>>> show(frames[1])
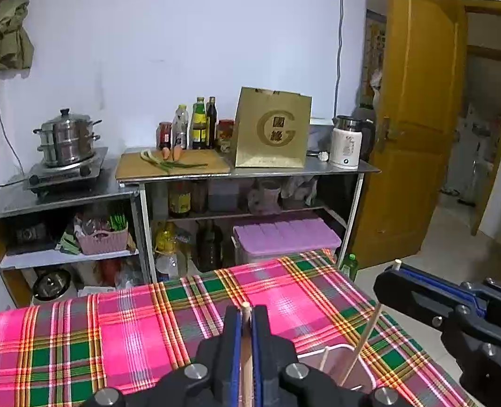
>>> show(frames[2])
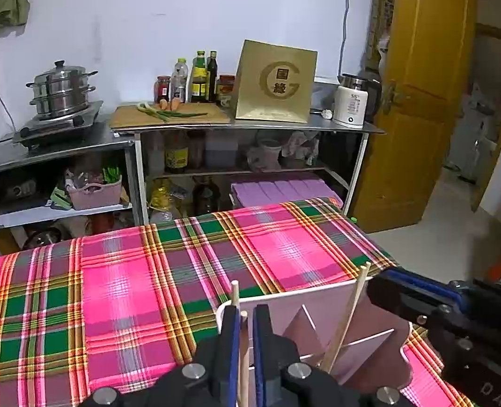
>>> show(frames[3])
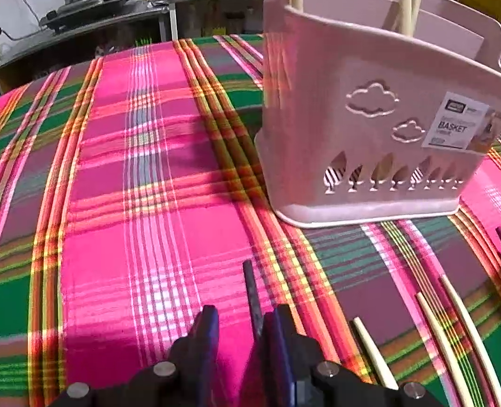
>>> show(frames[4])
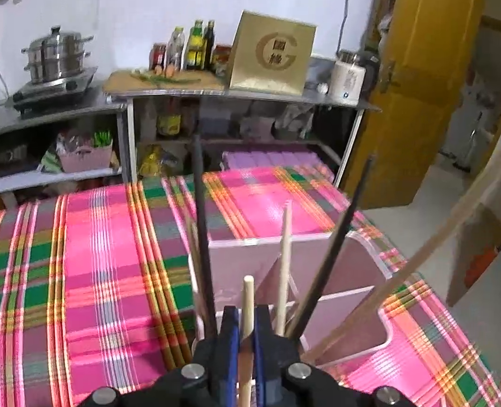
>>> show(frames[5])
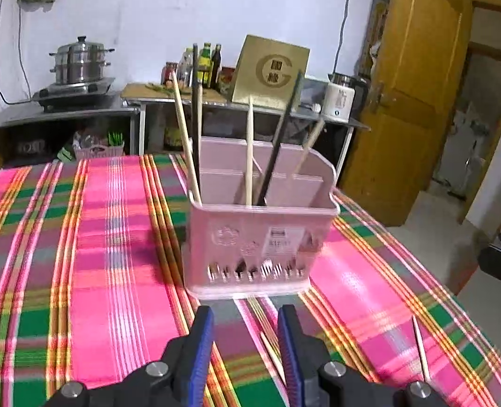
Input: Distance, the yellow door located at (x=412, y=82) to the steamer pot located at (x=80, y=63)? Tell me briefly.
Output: Best guess: 1.752m.
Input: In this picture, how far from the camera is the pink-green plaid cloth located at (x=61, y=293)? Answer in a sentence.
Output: I'd estimate 0.247m.
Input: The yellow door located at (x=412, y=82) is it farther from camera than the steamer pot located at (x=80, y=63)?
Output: yep
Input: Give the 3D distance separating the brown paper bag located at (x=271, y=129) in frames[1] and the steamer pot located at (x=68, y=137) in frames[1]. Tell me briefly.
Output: Close to 0.805m.
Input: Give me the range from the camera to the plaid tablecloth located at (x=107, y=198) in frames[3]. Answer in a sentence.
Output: I'd say 0.169m.
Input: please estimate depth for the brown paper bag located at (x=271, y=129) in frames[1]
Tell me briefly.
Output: 1.102m or so.
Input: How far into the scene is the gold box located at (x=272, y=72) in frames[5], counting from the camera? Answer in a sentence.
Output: It's roughly 1.144m from the lens.
